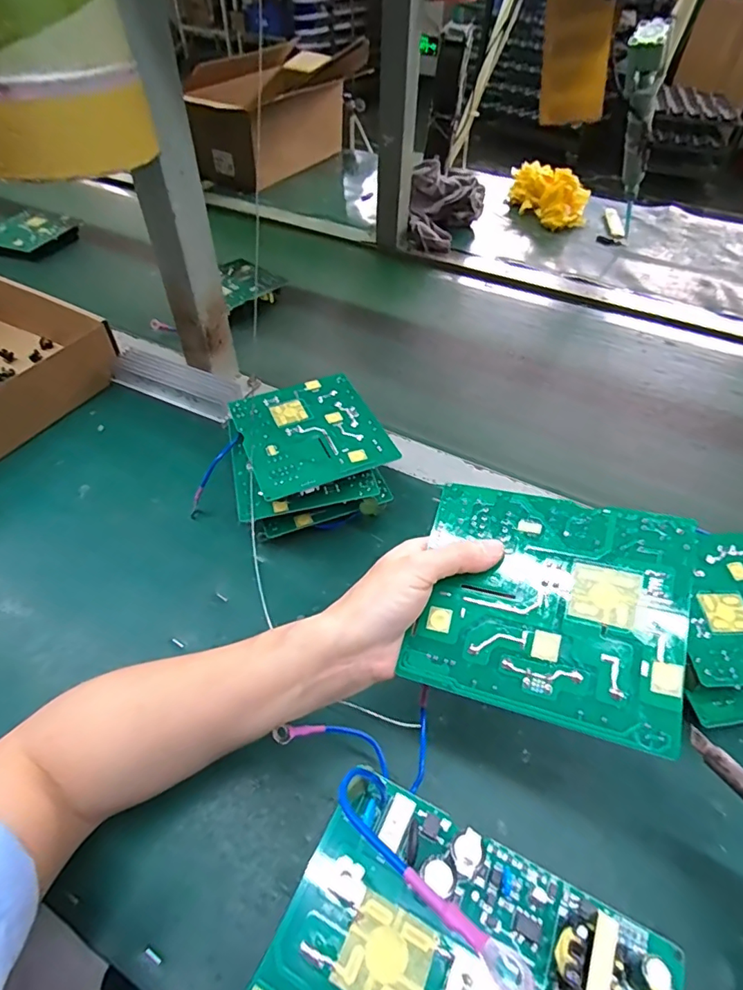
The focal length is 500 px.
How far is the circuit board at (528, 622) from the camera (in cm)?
26.0
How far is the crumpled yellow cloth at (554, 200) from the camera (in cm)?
93.8
